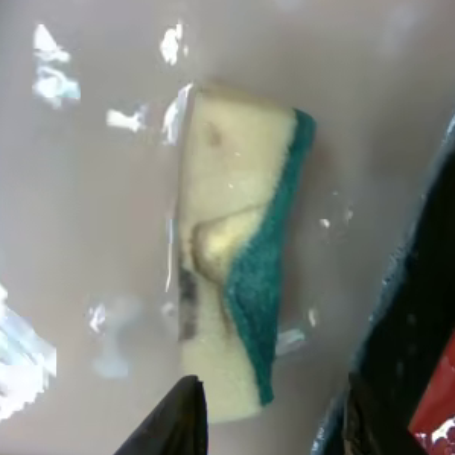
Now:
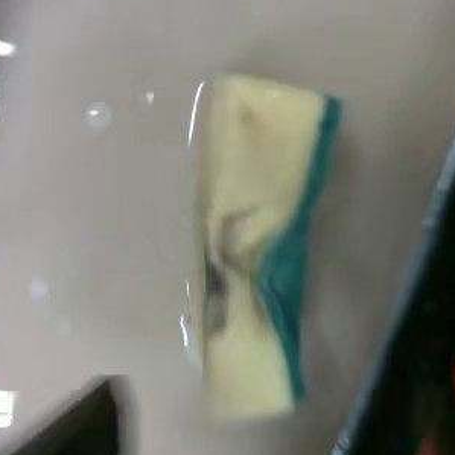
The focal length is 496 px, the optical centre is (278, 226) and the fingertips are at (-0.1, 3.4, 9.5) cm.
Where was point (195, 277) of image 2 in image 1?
[172, 274]
